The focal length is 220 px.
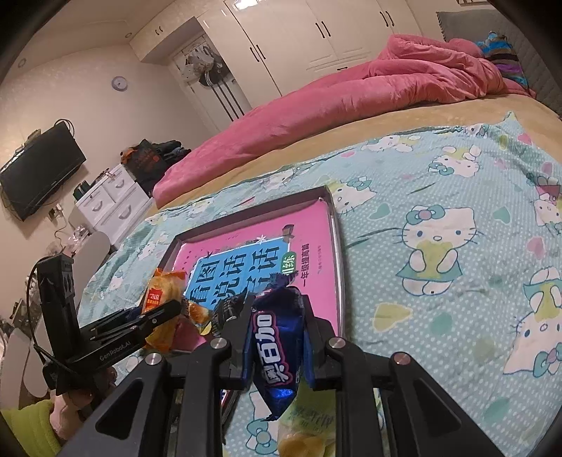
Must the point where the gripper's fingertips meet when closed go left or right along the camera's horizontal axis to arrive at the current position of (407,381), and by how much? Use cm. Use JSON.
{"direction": "right", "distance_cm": 4.2}

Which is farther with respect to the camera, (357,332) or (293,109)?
(293,109)

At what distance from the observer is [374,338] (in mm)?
158

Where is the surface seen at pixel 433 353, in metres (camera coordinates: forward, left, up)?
(0.117, -0.118, -0.082)

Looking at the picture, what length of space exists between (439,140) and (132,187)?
185.9 centimetres

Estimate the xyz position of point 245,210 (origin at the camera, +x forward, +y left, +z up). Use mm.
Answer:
(345, 54, 58)

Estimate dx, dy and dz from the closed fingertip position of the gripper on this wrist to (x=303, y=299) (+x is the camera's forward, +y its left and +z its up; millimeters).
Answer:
(-21, -12, 9)

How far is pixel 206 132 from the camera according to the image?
2986 millimetres

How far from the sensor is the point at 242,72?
189.9 cm

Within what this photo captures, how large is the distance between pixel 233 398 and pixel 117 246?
1.48m

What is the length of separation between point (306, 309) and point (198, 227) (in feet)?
1.08

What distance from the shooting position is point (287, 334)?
9.0 centimetres

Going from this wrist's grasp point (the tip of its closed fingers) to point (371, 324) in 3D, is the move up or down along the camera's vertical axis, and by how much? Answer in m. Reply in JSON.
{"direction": "down", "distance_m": 0.033}

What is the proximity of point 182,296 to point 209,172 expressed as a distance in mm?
507

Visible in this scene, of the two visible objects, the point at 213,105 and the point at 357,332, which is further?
the point at 213,105

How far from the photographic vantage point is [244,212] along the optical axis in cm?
34.8

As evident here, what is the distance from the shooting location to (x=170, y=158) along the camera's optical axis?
1.90 metres

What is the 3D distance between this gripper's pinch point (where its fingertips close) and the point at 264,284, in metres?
0.12

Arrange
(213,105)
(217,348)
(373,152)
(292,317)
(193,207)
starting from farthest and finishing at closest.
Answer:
(213,105)
(193,207)
(373,152)
(292,317)
(217,348)

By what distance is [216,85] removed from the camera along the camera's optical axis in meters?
2.50

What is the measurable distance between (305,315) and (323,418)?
10.5 cm

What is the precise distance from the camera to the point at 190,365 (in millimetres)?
63

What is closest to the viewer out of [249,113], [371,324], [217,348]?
[217,348]

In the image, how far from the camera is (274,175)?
444 millimetres

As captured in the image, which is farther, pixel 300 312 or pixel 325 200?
pixel 325 200

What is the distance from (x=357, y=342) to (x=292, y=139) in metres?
0.56

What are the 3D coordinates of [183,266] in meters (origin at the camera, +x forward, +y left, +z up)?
(0.357, 0.170, -0.037)
